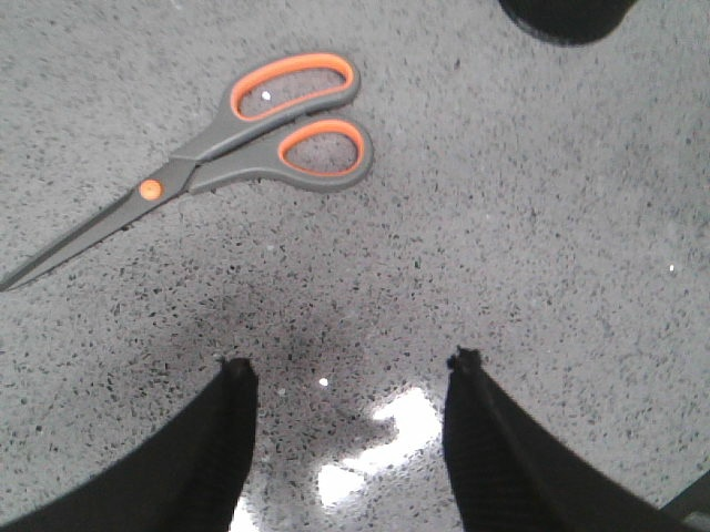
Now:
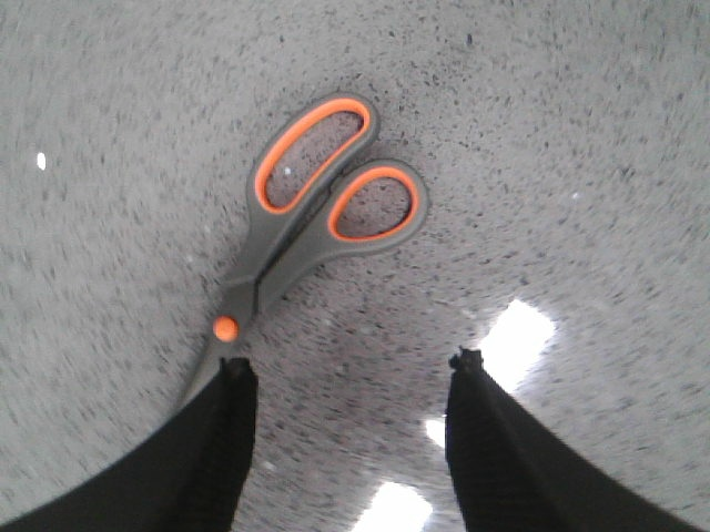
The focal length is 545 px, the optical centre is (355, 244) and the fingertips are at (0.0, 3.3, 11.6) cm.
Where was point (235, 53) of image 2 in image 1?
out of view
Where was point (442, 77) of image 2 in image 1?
[423, 81]
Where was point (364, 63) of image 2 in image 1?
[367, 44]
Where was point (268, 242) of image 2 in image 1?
[221, 139]
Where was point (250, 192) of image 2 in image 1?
[226, 96]
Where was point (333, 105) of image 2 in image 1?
[326, 60]
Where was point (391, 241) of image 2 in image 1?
[324, 182]
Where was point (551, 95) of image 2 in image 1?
[502, 133]
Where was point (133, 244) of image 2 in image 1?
[107, 92]
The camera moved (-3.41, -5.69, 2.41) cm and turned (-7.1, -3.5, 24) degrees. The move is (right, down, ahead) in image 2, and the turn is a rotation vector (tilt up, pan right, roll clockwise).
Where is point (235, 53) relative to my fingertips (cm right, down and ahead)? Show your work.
Same point in image 1: out of view, so can't triangulate
Depth ≈ 27.0 cm
Right of the camera = (x - centre x) * depth / focal length = (235 - 355) * 27.0 / 545 = -5.9 cm
Down from the camera = (y - centre y) * depth / focal length = (53 - 244) * 27.0 / 545 = -9.5 cm
Offset = (right, down, depth) - fingertips = (-5.9, -9.5, 27.0) - (0.0, 3.3, 11.6) = (-5.9, -12.8, 15.4) cm
Is that point where the fingertips would close? no
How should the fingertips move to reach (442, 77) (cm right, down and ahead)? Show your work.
Same point in image 1: (423, 81)
Lens distortion: small
With the camera's turn undone = (423, 81) rotated by (7.1, 3.5, -24) degrees = (369, -17)
Shift in y = -17 - 77 = -94 px
Pixels from centre = -17 - 244 = -261 px
Depth = (focal length * move down - pixels from centre * move ahead) / shift = (545 * (-5.69) - (-261) * 2.41) / (-94) = (-3101.05 - (-629.01)) / (-94) = -2472.04 / (-94) = 26.3 cm
Right of the camera = (x - centre x) * depth / focal length = (442 - 355) * 26.3 / 545 = 4.2 cm
Down from the camera = (y - centre y) * depth / focal length = (77 - 244) * 26.3 / 545 = -8.1 cm
Offset = (right, down, depth) - fingertips = (4.2, -8.1, 26.3) - (0.0, 3.3, 11.6) = (4.2, -11.4, 14.7) cm
Is that point where the fingertips would close? no
